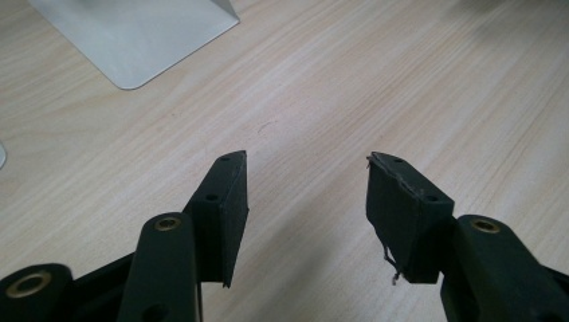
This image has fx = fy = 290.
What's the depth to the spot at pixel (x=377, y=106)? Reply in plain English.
The camera is 6.5 inches from the spot at pixel (x=377, y=106).

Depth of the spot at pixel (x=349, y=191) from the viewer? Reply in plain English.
Roughly 5.5 inches.

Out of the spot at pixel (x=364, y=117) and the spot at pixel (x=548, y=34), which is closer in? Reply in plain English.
I'd say the spot at pixel (x=364, y=117).

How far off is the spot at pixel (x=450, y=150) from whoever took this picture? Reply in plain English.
6.1 inches.

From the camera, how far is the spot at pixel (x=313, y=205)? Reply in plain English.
Around 5.4 inches.

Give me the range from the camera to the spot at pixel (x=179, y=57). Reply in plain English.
It's about 6.7 inches away.

